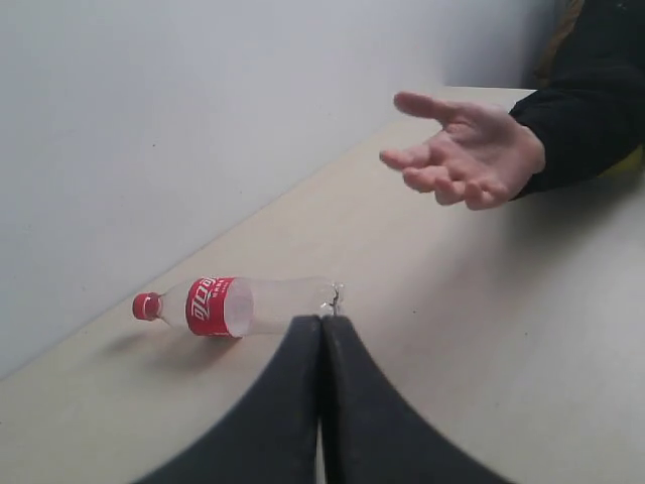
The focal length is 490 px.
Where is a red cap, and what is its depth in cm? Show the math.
Position in the image: (146, 305)
Edges: (132, 306), (159, 306)
Size in pixels = 159 - 132 = 27 px
Actual size ≈ 3.0 cm
Depth = focal length * actual size / size in pixels = 490 * 3.0 / 27 = 54.4 cm
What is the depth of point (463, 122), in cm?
43.0
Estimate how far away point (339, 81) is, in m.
0.837
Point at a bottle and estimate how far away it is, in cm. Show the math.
Position in the image: (214, 307)
Edges: (132, 307), (339, 307)
Size in pixels = 339 - 132 = 207 px
Actual size ≈ 23.1 cm
Depth = focal length * actual size / size in pixels = 490 * 23.1 / 207 = 54.7 cm
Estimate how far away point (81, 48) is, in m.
0.541
